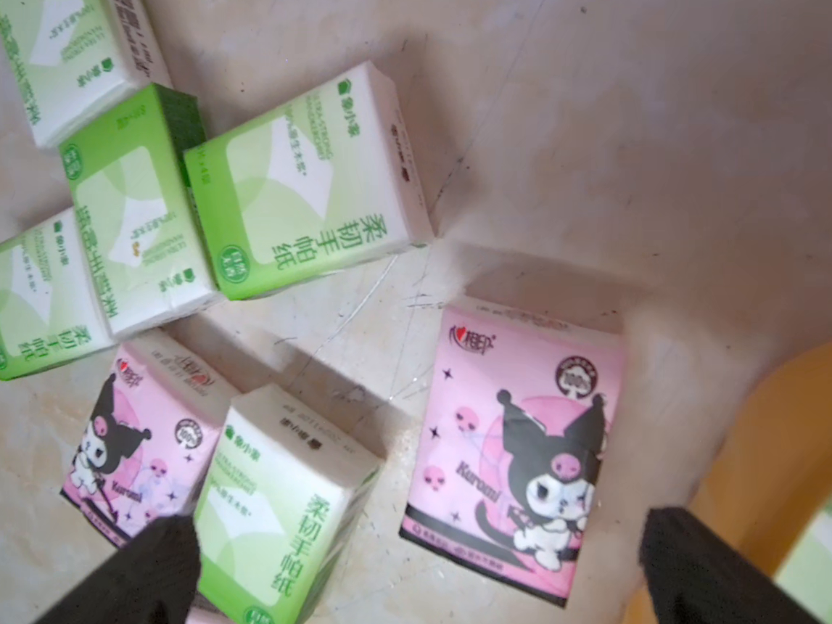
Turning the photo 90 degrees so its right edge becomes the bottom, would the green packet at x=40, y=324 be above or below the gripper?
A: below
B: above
B
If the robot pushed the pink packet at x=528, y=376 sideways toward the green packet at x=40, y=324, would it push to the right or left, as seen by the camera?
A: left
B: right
A
